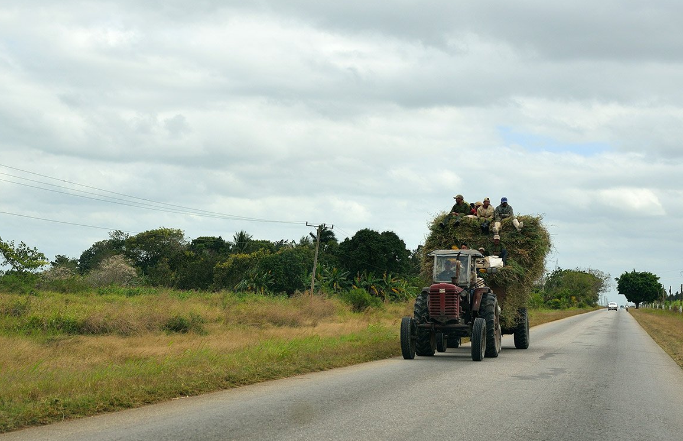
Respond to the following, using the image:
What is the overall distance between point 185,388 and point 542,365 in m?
9.07

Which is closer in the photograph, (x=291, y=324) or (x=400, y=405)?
(x=400, y=405)

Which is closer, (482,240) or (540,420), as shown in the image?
(540,420)

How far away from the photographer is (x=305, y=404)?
397 inches

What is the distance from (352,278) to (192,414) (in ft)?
189

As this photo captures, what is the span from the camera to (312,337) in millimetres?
22704

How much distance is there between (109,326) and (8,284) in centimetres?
1855

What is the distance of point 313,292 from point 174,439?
50.8 meters

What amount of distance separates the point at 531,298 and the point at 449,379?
30.1 feet

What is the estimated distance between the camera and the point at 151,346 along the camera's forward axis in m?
23.9

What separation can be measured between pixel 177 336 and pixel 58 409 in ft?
66.3

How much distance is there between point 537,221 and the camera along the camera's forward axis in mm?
20452

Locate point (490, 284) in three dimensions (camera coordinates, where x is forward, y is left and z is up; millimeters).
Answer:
(20096, -4331, -1853)

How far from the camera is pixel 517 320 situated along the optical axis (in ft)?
69.4

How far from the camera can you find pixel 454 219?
20377 mm

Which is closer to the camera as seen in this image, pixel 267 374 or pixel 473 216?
pixel 267 374

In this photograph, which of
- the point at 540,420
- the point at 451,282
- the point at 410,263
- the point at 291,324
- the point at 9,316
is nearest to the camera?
the point at 540,420

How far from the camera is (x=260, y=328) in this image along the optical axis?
3300 cm

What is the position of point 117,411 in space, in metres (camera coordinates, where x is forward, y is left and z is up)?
(9.43, 3.08, -2.62)

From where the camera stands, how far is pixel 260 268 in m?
68.5

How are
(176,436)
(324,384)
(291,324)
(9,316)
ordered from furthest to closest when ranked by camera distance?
1. (291,324)
2. (9,316)
3. (324,384)
4. (176,436)

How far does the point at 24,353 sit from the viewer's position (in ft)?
65.3

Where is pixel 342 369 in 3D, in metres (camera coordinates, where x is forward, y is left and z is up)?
(14.87, -0.03, -3.22)
